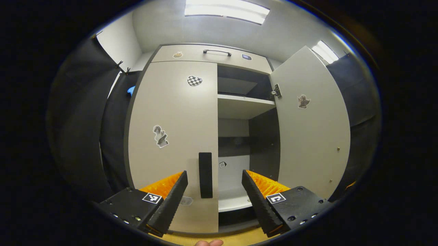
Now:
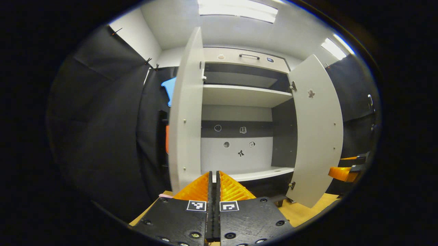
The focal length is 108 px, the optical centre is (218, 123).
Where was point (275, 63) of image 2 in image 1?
[253, 61]
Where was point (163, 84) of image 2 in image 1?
[129, 90]
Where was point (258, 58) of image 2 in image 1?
[229, 54]
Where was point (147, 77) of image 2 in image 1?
[116, 82]
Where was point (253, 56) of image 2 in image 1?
[222, 52]
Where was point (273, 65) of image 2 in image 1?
[250, 63]
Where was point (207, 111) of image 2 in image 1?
hidden
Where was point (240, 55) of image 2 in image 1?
[204, 51]
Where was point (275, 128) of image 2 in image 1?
[252, 146]
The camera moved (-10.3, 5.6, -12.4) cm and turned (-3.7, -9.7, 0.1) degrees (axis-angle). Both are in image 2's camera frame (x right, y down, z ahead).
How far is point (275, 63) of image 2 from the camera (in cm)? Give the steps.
Match in image 1: (253, 61)
Lens distortion: too large to triangulate
Depth ~ 43.6 cm
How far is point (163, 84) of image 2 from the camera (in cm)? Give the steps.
Match in image 1: (129, 90)
Lens distortion: too large to triangulate
Depth ~ 81.7 cm
